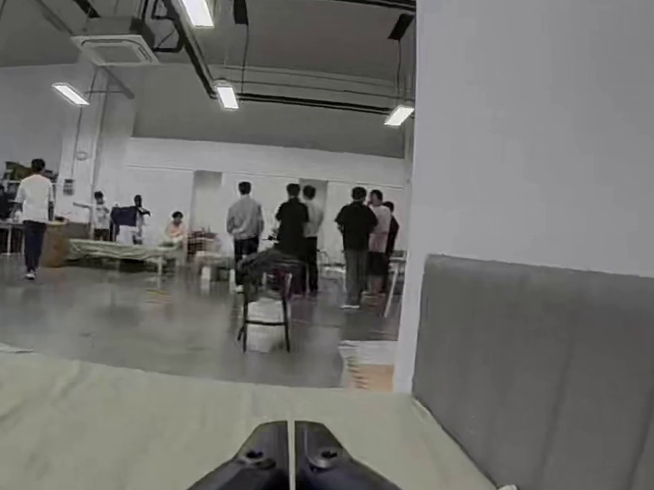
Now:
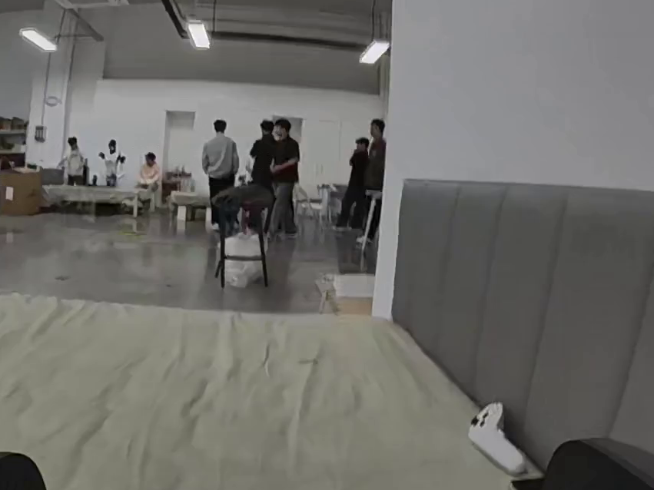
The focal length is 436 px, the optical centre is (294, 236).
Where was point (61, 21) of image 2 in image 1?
[94, 77]
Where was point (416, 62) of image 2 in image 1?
[439, 136]
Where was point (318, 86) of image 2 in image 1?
[343, 150]
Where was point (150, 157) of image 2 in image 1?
[177, 216]
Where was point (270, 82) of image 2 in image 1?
[296, 145]
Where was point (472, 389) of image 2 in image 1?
[488, 468]
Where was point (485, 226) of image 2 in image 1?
[504, 308]
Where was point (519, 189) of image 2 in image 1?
[538, 273]
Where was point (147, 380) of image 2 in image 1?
[166, 452]
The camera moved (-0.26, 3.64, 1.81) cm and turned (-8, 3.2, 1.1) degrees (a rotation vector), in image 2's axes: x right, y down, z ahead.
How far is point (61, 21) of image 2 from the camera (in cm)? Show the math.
Same point in image 1: (94, 77)
Lens distortion: too large to triangulate
Depth by eye ≈ 712.6 cm
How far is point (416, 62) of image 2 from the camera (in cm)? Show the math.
Same point in image 1: (439, 136)
Lens distortion: too large to triangulate
Depth by eye ≈ 123.0 cm
